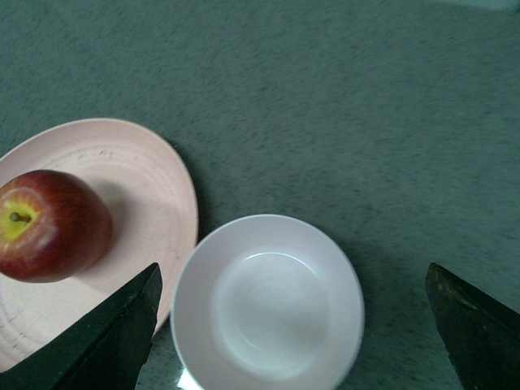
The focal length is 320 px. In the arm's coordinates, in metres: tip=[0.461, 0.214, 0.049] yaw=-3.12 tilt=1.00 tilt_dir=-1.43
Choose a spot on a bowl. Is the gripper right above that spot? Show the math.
Bowl: at (268, 312)
Spot straight below the gripper: (304, 322)
Offset right in the picture ≈ -0.027 m
Offset up in the picture ≈ 0.008 m
Picture right, in the arm's axes = (cos(yaw), sin(yaw)) = (cos(-3.12), sin(-3.12)) = (-1.000, -0.022)
Picture up, in the arm's axes = (-sin(yaw), cos(yaw)) = (0.022, -1.000)
Move = offset right × picture right + offset up × picture up = -0.027 × (-1.000, -0.022) + 0.008 × (0.022, -1.000) = (0.027, -0.007) m
Goal = tip + move = (0.461, 0.214) + (0.027, -0.007) = (0.488, 0.207) m
Distance to move = √(0.027² + (-0.007)²) = 0.028 m
Lined up (within 0.02 m)? 0.028 ≥ 0.02, so no
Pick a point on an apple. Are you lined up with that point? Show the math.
Apple: at (54, 219)
Spot straight below the gripper: (304, 322)
Offset right in the picture ≈ -0.157 m
Offset up in the picture ≈ 0.054 m
Picture right, in the arm's axes = (cos(yaw), sin(yaw)) = (cos(-3.12), sin(-3.12)) = (-1.000, -0.022)
Picture up, in the arm's axes = (-sin(yaw), cos(yaw)) = (0.022, -1.000)
Move = offset right × picture right + offset up × picture up = -0.157 × (-1.000, -0.022) + 0.054 × (0.022, -1.000) = (0.158, -0.051) m
Goal = tip + move = (0.461, 0.214) + (0.158, -0.051) = (0.619, 0.163) m
Distance to move = √(0.158² + (-0.051)²) = 0.166 m
Lined up (within 0.02 m)? 0.166 ≥ 0.02, so no
